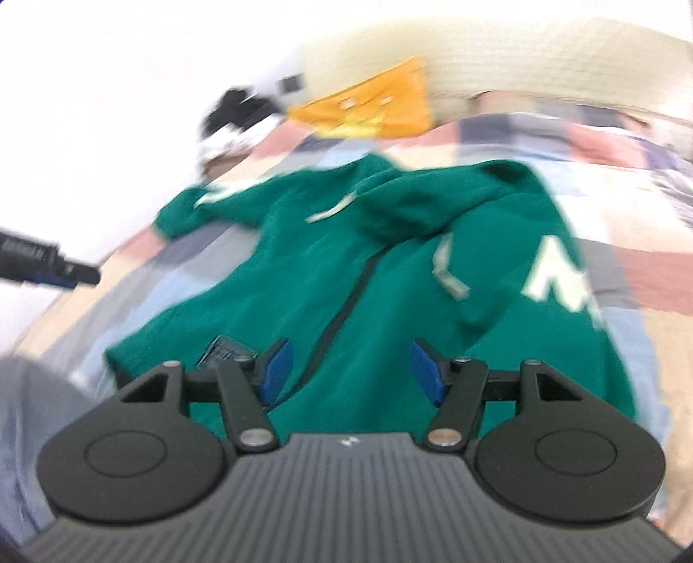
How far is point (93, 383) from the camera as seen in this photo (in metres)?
0.31

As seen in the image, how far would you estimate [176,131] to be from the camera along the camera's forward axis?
4.217 ft

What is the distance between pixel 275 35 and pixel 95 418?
184.5 centimetres

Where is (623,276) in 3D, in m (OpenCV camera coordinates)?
(0.381, 0.010, 0.336)

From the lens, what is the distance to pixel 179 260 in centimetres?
56.2

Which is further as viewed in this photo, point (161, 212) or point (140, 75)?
point (140, 75)

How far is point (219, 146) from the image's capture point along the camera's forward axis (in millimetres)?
1340

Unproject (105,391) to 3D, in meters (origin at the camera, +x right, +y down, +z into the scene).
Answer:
(-0.317, 0.157, 0.298)

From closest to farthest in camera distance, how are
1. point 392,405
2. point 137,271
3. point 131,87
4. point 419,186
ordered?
point 392,405
point 419,186
point 137,271
point 131,87

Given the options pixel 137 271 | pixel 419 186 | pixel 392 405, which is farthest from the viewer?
pixel 137 271

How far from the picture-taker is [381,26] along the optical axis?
104.4 centimetres

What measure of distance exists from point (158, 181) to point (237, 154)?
40.0 cm

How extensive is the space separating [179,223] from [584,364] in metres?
0.79

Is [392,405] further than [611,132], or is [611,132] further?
[611,132]

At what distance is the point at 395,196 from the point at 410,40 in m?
1.02

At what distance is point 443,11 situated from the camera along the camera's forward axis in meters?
0.91

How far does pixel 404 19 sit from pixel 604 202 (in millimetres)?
1031

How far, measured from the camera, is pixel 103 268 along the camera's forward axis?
0.62 meters

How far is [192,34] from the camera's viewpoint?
1.18m

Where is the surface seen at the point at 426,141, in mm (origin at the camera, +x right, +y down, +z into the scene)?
(215, -377, 885)

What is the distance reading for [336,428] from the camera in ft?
0.76

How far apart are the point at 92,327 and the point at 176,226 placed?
1.071ft

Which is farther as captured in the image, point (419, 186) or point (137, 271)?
point (137, 271)
